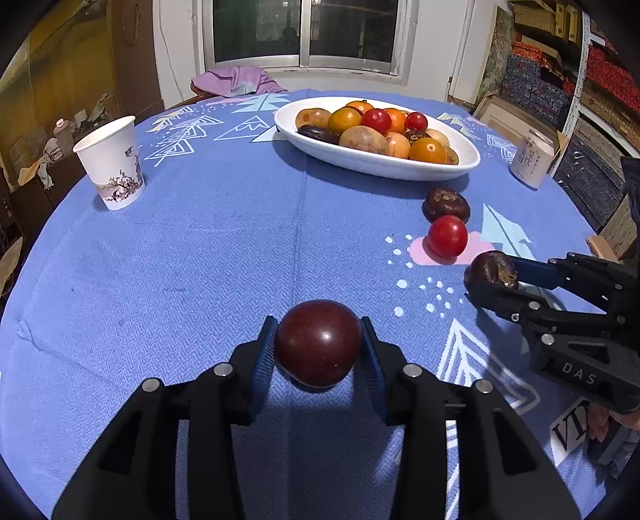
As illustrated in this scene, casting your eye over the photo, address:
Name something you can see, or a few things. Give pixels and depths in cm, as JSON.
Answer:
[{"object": "blue patterned counter", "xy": [200, 260], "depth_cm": 15.4}, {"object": "smooth dark red plum", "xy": [319, 343], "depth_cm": 9.3}]

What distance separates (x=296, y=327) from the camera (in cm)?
9.8

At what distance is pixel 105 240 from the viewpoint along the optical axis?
161 mm

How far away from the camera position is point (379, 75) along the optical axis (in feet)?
3.459

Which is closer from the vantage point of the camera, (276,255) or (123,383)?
(123,383)

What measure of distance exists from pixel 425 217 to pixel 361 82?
1311 millimetres

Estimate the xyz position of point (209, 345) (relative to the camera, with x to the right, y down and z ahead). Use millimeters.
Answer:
(-57, 44, 118)

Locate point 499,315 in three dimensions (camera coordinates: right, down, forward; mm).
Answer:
(113, 32, 119)

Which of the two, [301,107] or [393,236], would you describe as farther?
[301,107]

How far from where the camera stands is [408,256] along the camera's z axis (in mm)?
165

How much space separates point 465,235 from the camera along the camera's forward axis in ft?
0.487

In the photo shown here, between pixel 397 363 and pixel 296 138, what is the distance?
7.83 inches

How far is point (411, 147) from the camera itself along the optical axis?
8.30 inches

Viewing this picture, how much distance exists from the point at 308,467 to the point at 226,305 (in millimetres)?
98

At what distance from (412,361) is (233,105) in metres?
0.497

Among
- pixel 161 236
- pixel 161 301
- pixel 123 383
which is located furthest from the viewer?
pixel 161 236

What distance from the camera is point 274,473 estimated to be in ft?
0.261

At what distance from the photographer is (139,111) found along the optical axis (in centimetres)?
75.0
